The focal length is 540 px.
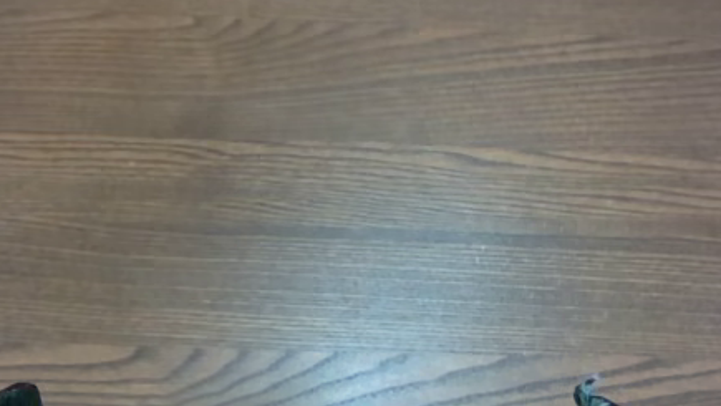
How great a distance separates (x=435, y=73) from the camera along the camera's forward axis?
18.40 inches

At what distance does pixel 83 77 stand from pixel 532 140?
0.370 meters

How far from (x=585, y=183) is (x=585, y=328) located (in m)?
0.117

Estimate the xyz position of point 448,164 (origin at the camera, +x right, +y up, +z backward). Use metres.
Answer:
(0.068, 0.029, -0.433)

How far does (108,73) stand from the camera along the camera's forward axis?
42.9 cm

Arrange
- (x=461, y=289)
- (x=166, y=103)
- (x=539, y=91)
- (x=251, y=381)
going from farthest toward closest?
(x=539, y=91) > (x=166, y=103) > (x=461, y=289) > (x=251, y=381)

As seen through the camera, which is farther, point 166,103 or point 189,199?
point 166,103

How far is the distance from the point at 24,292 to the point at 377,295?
24.7 centimetres

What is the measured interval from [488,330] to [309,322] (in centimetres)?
12.6

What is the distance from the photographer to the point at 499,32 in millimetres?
494

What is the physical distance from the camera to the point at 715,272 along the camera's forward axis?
1.388ft

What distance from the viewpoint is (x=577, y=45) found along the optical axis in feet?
1.633

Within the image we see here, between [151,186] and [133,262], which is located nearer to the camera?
[133,262]

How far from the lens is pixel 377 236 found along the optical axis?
1.316ft

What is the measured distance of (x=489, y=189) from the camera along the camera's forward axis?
0.429 metres

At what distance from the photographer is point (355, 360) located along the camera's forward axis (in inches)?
14.29

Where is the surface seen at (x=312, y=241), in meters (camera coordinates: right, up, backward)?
(-0.036, -0.028, -0.393)

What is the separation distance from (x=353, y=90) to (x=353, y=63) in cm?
2.7

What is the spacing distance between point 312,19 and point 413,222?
206 mm

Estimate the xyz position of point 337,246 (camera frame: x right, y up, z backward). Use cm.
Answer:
(-1.8, -3.2, -39.4)

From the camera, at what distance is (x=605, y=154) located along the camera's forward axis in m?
0.454

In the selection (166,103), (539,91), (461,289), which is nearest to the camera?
(461,289)
